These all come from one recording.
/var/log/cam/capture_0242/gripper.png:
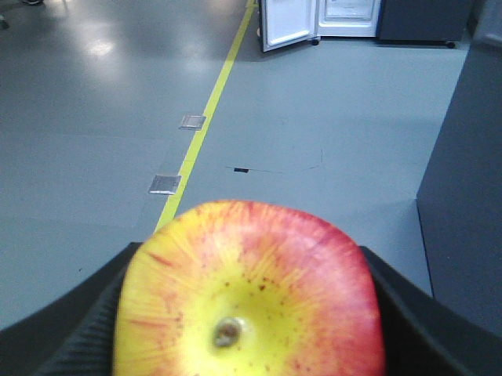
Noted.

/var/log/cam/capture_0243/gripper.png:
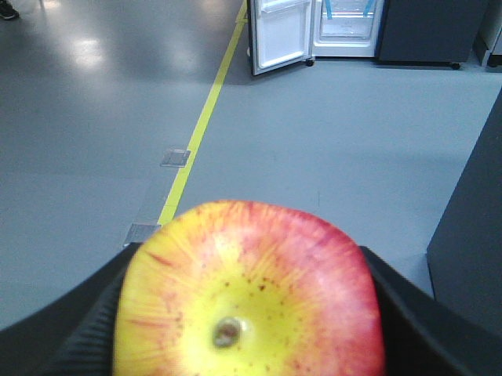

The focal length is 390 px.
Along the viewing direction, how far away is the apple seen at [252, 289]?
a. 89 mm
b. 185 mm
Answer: a
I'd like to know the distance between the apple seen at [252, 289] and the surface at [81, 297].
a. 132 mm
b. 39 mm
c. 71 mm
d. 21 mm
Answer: b
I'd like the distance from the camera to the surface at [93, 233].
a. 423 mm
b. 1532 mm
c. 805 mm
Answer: b
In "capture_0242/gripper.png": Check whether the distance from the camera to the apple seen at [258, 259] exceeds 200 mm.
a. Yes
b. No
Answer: b
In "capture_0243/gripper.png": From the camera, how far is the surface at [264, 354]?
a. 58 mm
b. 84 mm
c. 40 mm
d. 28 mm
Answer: b
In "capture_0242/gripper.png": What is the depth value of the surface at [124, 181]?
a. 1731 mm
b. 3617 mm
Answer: a
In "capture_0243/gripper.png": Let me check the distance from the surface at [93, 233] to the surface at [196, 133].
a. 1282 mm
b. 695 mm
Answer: b
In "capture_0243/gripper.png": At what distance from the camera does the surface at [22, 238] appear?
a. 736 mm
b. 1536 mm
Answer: b
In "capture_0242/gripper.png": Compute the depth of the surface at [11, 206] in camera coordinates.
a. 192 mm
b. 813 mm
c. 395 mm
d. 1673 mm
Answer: d
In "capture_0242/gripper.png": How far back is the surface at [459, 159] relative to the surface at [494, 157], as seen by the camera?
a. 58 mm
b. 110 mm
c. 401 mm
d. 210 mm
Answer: d
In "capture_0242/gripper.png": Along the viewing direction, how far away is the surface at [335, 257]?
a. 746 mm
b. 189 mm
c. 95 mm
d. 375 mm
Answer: c
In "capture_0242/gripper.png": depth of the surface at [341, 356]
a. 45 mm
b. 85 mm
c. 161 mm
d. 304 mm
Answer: b
